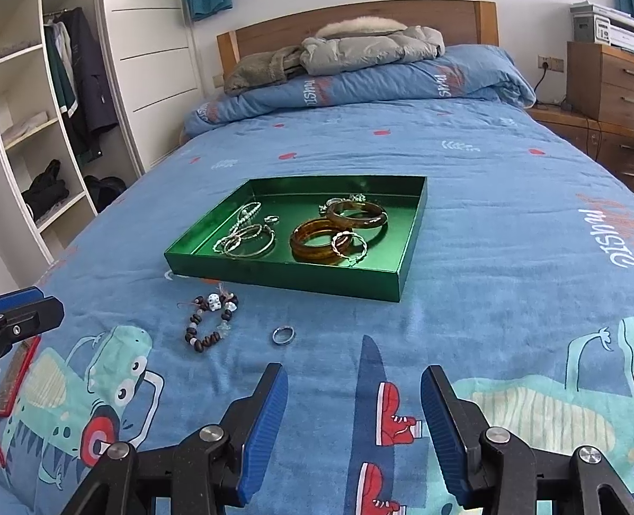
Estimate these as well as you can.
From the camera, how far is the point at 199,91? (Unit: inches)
That's 72.7in.

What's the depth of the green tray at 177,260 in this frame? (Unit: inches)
15.2in or so.

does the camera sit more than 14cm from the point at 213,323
yes

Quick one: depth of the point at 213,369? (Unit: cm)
Looks like 27.3cm.

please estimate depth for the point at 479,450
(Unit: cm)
It's roughly 6.2cm from the lens.

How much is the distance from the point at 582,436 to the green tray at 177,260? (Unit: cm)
I'd say 45.1cm.

